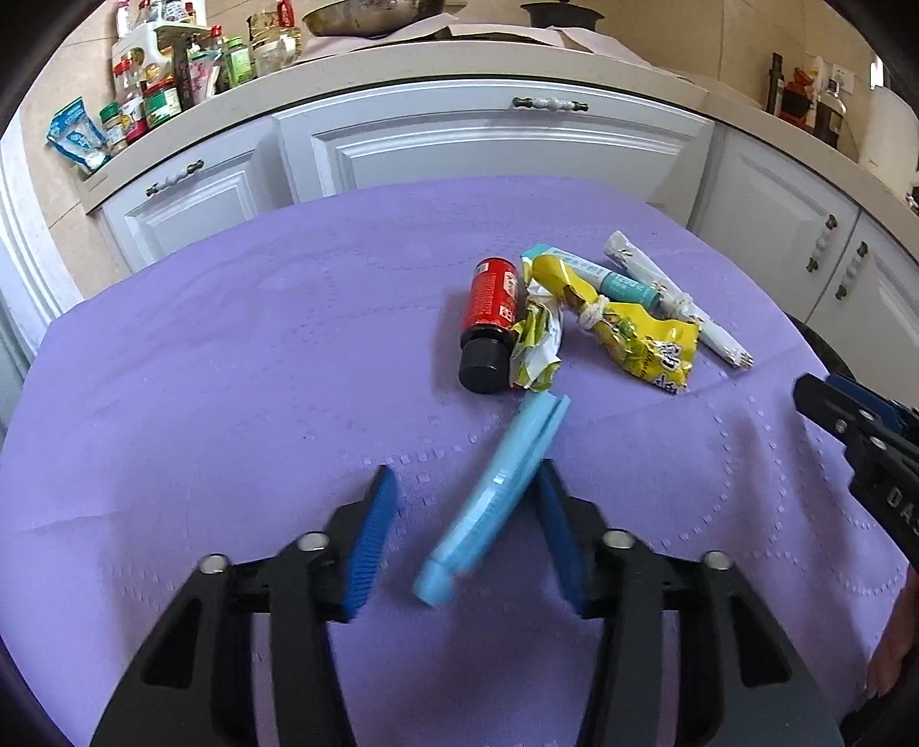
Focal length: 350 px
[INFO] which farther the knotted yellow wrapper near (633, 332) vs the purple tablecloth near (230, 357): The purple tablecloth
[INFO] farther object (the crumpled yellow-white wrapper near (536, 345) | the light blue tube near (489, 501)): The crumpled yellow-white wrapper
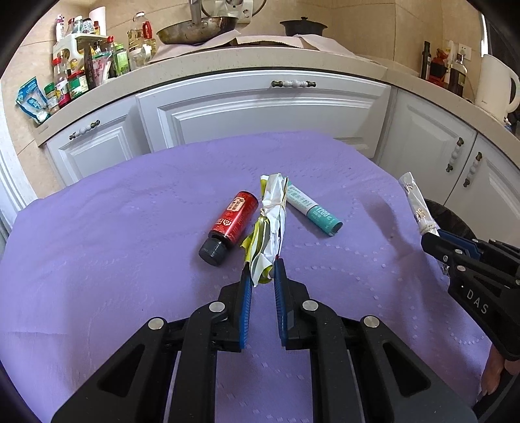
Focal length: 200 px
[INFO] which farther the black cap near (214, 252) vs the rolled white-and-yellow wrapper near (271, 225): The black cap
